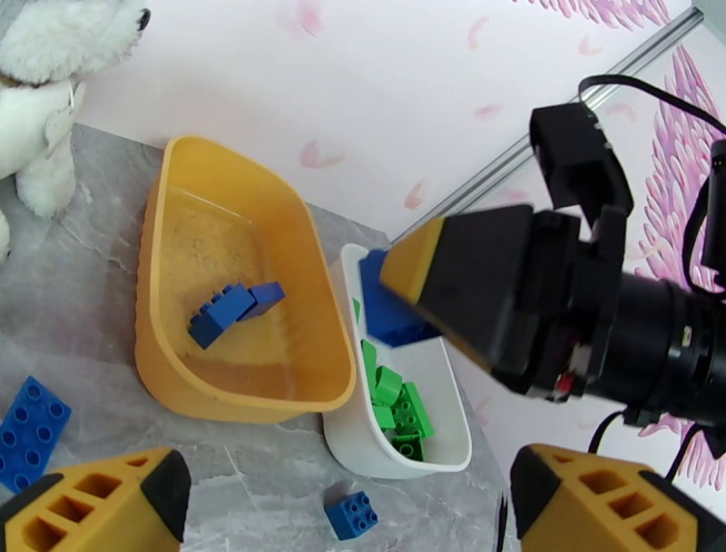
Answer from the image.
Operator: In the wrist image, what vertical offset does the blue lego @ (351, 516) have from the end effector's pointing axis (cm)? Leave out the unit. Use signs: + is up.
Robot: -18.8
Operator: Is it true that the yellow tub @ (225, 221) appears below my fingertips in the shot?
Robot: no
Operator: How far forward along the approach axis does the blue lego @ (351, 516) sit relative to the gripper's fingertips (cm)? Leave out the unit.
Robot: 8.4
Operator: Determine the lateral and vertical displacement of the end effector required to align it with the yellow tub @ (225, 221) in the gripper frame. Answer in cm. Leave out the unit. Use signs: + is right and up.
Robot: [-12.9, -2.8]
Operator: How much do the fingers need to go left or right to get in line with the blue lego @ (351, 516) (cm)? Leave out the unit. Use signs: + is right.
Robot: -0.3
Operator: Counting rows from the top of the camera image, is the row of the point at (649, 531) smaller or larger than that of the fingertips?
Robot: larger
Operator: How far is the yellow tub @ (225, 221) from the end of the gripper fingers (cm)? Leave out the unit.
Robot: 32.7
